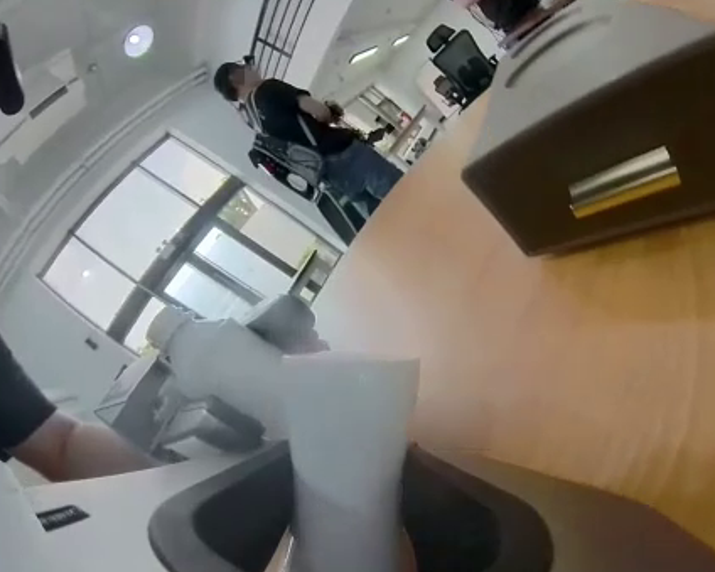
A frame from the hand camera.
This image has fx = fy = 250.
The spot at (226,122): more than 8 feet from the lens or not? yes
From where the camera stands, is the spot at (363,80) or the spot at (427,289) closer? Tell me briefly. the spot at (427,289)
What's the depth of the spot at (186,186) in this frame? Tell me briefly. The spot at (186,186) sits about 17.0 feet away.
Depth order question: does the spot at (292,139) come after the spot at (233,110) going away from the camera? no
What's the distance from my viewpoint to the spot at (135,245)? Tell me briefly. It's 14.3 feet away.
